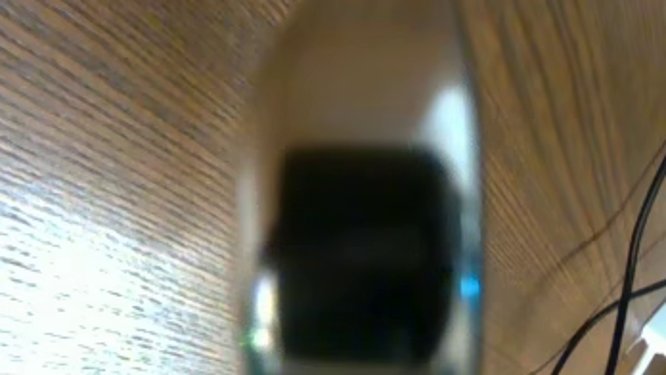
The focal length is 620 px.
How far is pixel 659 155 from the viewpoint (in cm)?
29.8

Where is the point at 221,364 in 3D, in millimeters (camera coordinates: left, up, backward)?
(32, -52, -186)

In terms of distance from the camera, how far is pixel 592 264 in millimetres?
326

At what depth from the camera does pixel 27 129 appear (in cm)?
11.9

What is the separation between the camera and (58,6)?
11.0 cm

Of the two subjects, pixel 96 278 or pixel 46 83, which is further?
pixel 96 278

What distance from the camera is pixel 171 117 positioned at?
0.13 metres

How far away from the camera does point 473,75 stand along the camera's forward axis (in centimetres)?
17.8

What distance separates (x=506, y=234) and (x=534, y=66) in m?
0.08

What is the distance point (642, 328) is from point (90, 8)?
1.630 ft

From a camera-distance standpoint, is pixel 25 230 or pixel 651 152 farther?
pixel 651 152

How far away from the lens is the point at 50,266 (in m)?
0.14

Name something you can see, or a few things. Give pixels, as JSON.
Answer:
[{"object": "phone", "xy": [360, 274]}]

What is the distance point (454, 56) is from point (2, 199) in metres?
0.11

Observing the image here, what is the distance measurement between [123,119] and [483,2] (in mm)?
97

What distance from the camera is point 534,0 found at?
0.18 m

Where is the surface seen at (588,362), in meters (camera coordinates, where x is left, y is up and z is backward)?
(-0.189, -0.129, -0.434)

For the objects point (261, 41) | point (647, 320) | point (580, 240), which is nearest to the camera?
point (261, 41)
